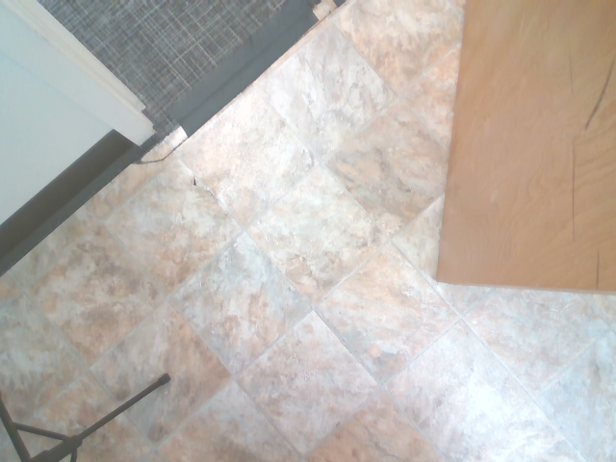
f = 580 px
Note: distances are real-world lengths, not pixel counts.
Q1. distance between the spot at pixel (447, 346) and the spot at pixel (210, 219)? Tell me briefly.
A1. Best guess: 0.59 metres.

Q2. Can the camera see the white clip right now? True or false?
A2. false

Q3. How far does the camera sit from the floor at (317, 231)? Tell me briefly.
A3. About 1.30 metres from the camera.

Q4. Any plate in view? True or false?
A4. false

